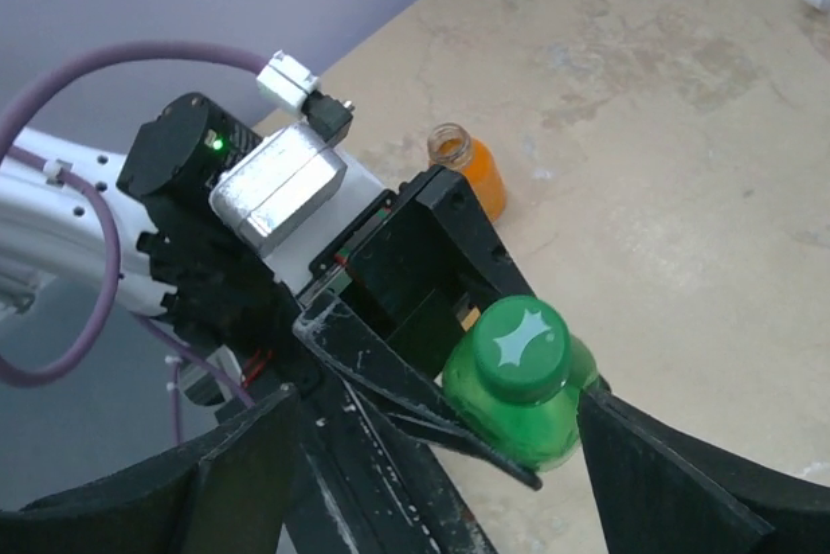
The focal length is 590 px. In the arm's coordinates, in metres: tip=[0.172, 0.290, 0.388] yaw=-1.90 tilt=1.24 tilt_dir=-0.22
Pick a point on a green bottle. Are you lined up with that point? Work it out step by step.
Green bottle: pixel (519, 373)
Going straight down, the gripper lands at: (579, 511)
Gap right in the picture ≈ 0.017 m (measured in the arm's xy plane; from this camera angle, the point appears left of the landing spot)
Gap up in the picture ≈ 0.013 m
Picture right, in the arm's axes = (cos(yaw), sin(yaw)) = (cos(-1.90), sin(-1.90)) = (-0.323, -0.946)
Picture up, in the arm's axes = (-sin(yaw), cos(yaw)) = (0.946, -0.323)
Move = gap right · picture right + gap up · picture up = 0.017 · (-0.323, -0.946) + 0.013 · (0.946, -0.323) = (0.007, -0.020) m
Goal = tip + move = (0.172, 0.290) + (0.007, -0.020) = (0.179, 0.270) m
Distance to move = √(0.007² + (-0.020)²) = 0.021 m
Lined up (within 0.02 m)? 0.021 ≥ 0.02, so no
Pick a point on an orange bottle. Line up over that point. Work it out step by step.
Orange bottle: pixel (455, 149)
Going straight down, the gripper lands at: (579, 511)
Gap right in the picture ≈ -0.064 m
Gap up in the picture ≈ 0.284 m
Picture right, in the arm's axes = (cos(yaw), sin(yaw)) = (cos(-1.90), sin(-1.90)) = (-0.323, -0.946)
Picture up, in the arm's axes = (-sin(yaw), cos(yaw)) = (0.946, -0.323)
Move = gap right · picture right + gap up · picture up = -0.064 · (-0.323, -0.946) + 0.284 · (0.946, -0.323) = (0.289, -0.031) m
Goal = tip + move = (0.172, 0.290) + (0.289, -0.031) = (0.461, 0.259) m
Distance to move = √(0.289² + (-0.031)²) = 0.291 m
Lined up to begin with (within 0.02 m)? 0.291 ≥ 0.02, so no
